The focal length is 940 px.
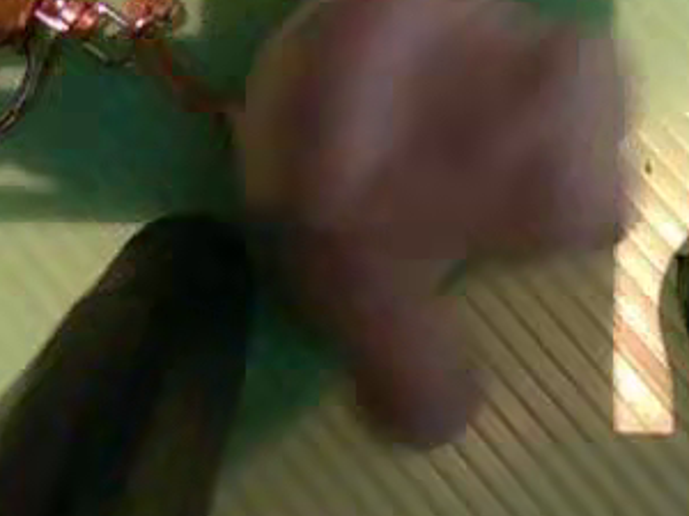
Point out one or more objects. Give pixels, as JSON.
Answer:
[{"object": "key rings", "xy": [5, 14]}]

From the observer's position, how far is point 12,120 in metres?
0.115

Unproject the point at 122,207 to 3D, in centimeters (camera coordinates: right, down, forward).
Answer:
(-2.6, -0.6, 11.2)

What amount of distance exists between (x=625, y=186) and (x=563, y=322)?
18mm

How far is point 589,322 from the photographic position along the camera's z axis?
106 mm

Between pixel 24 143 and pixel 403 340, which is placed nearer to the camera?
pixel 403 340

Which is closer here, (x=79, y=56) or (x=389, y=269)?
(x=389, y=269)

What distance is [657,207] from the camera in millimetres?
106

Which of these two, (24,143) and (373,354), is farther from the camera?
(24,143)

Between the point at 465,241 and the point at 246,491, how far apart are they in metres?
0.040

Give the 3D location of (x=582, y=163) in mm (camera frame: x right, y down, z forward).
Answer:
(25, -10, 98)

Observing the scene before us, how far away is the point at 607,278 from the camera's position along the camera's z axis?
0.106 m

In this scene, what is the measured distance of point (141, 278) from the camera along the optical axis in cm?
9.4

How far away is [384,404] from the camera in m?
0.095

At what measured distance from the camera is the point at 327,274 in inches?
3.52

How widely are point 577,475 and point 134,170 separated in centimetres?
6.2

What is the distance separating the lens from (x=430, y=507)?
10.9 cm

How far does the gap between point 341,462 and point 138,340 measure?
0.034 meters
